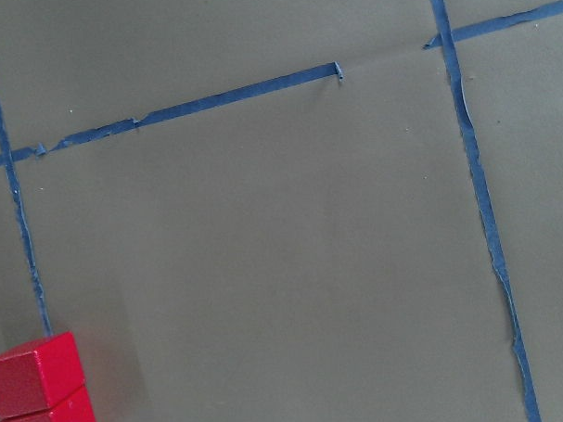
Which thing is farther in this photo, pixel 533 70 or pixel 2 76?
pixel 2 76

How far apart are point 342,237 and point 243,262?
0.09m

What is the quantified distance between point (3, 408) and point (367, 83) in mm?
391

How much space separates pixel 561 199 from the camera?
0.34 meters

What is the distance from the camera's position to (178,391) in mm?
380

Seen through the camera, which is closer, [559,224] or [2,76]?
[559,224]

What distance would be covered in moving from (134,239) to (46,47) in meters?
0.19

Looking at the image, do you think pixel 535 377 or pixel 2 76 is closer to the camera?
pixel 535 377

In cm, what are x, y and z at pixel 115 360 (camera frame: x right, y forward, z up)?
(-14.8, 38.7, -13.3)

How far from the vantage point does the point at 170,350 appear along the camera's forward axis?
0.38 m

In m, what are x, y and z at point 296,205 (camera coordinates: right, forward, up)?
(0.013, 0.362, 0.005)

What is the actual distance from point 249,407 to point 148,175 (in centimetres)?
22.0

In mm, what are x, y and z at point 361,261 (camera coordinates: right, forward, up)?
(67, 357, -42)

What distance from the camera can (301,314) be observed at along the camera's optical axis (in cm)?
36.4

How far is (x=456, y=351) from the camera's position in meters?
0.35

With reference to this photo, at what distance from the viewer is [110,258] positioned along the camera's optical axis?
0.38 meters

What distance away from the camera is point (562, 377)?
34.0cm

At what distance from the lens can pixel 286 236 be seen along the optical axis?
364 mm

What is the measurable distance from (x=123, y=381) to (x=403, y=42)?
37.9cm

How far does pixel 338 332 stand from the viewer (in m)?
0.36

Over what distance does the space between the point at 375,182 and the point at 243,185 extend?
0.364 feet
